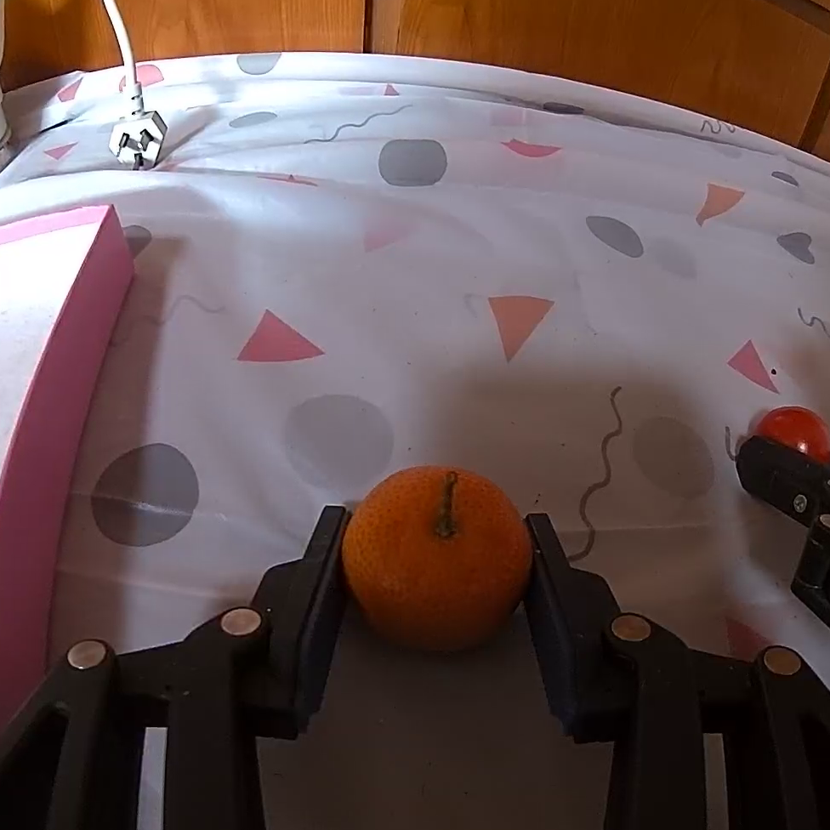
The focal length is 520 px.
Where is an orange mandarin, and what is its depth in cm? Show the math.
Pixel: (437, 557)
Edge pixels: (346, 530), (525, 587)
Size in the image = √((525 − 346)² + (587 − 530)²) = 188 px
Actual size ≈ 3.6 cm
Distance from the camera = focal length × actual size ÷ size in the image = 520 × 3.6 ÷ 188 = 10.0 cm
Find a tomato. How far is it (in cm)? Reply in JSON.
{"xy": [794, 431], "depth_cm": 14.1}
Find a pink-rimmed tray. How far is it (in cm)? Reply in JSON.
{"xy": [50, 408], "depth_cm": 10.4}
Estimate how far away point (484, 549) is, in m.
0.093
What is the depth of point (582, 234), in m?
0.222
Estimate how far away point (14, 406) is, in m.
0.125
